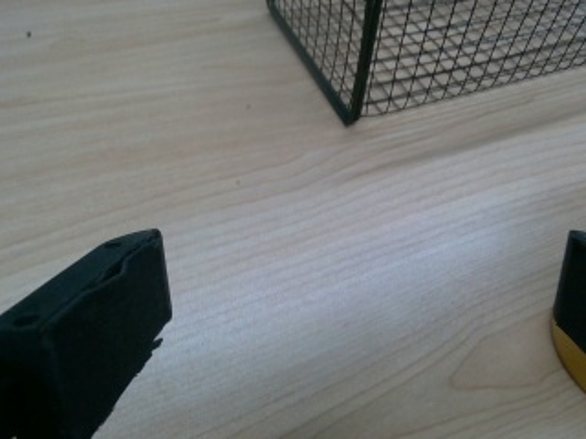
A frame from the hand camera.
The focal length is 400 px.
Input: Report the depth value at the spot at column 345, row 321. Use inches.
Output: 6.3 in.
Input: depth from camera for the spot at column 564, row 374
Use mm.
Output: 145 mm.
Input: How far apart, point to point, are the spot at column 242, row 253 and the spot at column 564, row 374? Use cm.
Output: 13.9 cm.
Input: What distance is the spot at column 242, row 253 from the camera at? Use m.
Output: 0.178 m.
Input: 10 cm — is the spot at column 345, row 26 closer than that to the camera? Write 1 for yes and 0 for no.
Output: 0
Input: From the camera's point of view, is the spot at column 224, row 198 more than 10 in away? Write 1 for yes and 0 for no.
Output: 0
